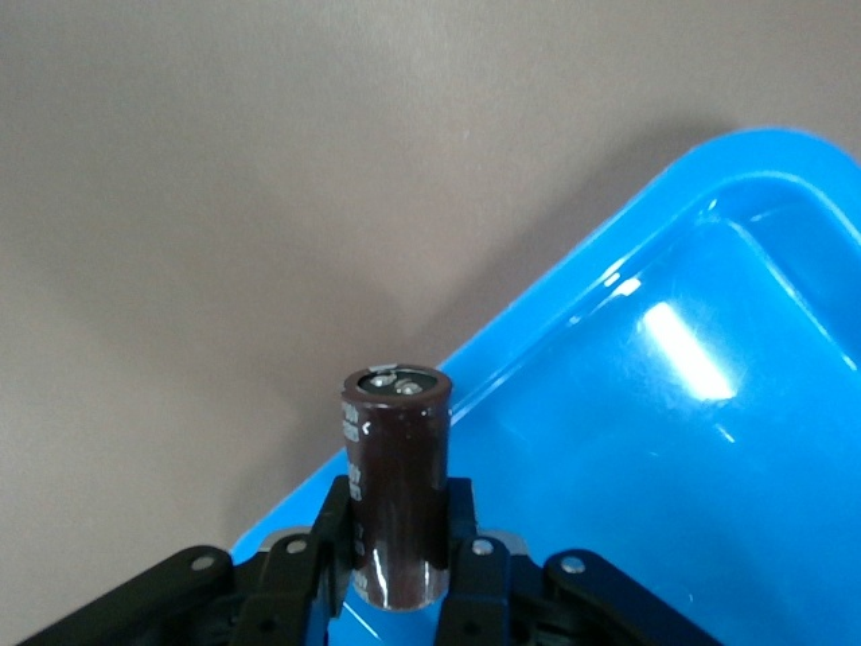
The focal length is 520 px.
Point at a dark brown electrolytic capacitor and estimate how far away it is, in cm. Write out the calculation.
Pixel: (396, 464)
Edge pixels: (396, 365), (396, 611)
Span in pixels = 611 − 365 = 246 px
True span ≈ 6.7 cm
Distance from the camera = focal length × true span / span in pixels = 520 × 6.7 / 246 = 14.2 cm
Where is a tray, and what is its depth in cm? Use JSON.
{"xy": [673, 444], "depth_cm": 19.5}
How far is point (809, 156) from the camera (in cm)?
14.5
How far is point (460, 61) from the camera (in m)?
0.180
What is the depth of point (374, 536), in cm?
13.8
